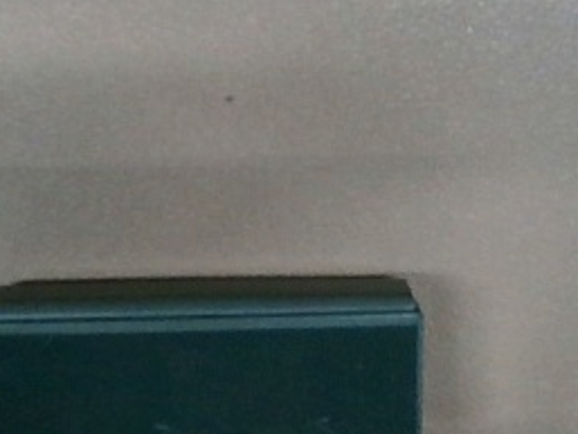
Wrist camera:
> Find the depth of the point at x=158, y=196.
0.15 m.
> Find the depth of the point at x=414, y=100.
0.14 m.
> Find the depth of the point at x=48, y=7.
0.14 m.
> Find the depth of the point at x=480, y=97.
0.14 m.
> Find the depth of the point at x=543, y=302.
0.15 m.
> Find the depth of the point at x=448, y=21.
0.14 m.
